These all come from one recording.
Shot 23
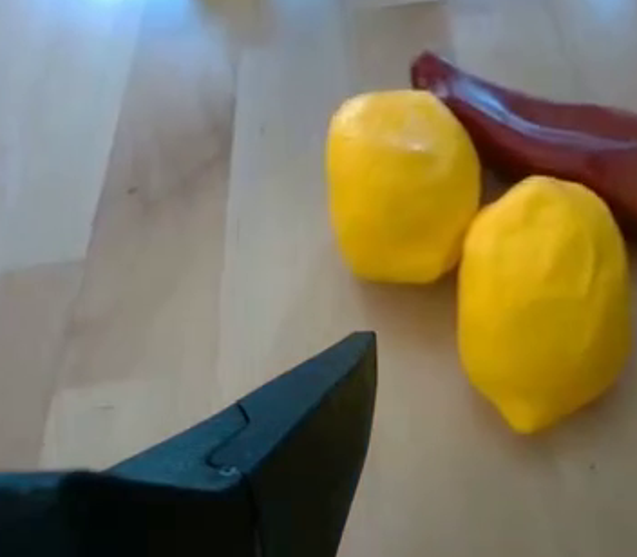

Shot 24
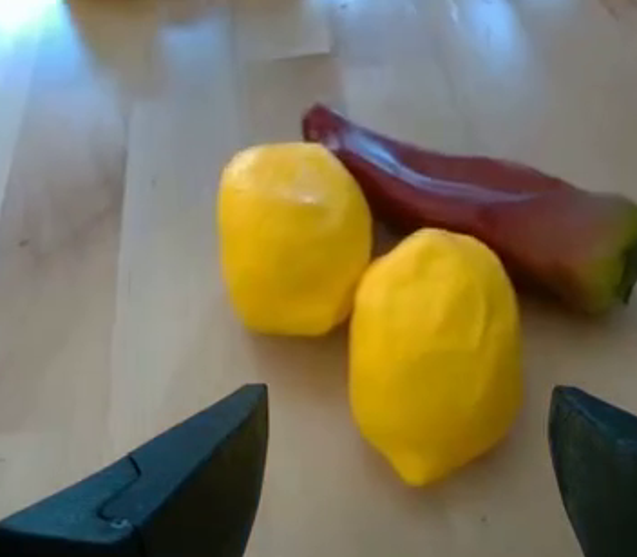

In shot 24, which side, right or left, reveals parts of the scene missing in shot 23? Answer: right
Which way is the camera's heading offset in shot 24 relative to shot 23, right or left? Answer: right
